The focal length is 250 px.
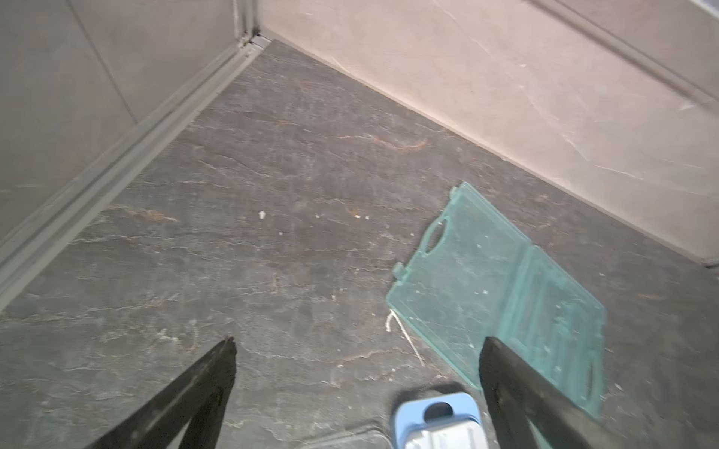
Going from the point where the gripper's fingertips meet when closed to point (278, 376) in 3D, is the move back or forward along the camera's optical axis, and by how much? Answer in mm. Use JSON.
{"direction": "forward", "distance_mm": 160}

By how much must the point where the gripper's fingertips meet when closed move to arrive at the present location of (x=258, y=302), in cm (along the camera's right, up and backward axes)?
(-11.2, -4.0, -18.5)

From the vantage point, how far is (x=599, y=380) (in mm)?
360

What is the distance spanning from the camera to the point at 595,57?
1.306 ft

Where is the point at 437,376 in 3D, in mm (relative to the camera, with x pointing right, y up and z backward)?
(95, -179, -300)

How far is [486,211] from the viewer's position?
445 mm

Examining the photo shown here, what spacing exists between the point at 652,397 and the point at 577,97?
459 millimetres

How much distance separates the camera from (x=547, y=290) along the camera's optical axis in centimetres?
40.6

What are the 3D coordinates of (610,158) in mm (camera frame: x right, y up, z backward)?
(502, 109, -499)

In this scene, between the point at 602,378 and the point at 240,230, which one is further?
the point at 602,378

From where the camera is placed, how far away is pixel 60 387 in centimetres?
20.9

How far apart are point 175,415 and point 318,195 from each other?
0.308 metres

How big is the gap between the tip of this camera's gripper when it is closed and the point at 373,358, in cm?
21.9

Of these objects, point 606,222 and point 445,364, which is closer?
point 445,364

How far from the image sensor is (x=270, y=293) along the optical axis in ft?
0.943

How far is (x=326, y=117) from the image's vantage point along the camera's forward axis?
0.439 m

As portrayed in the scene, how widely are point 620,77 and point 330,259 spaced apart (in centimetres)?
53.9

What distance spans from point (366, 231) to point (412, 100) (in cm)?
31.0

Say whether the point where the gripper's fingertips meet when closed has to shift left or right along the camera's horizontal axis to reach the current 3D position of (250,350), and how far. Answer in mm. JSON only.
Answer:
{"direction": "left", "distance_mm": 111}

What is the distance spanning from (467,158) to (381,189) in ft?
0.715

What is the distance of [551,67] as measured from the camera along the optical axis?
42.4cm

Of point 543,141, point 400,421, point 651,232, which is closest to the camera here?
point 400,421

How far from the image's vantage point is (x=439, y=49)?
17.47 inches

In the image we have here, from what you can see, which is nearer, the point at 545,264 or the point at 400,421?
the point at 400,421

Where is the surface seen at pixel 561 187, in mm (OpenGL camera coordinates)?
(465, 62, -572)

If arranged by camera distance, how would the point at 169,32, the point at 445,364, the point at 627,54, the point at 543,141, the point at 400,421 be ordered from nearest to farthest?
the point at 400,421 < the point at 445,364 < the point at 169,32 < the point at 627,54 < the point at 543,141

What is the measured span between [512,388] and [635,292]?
24.15 inches
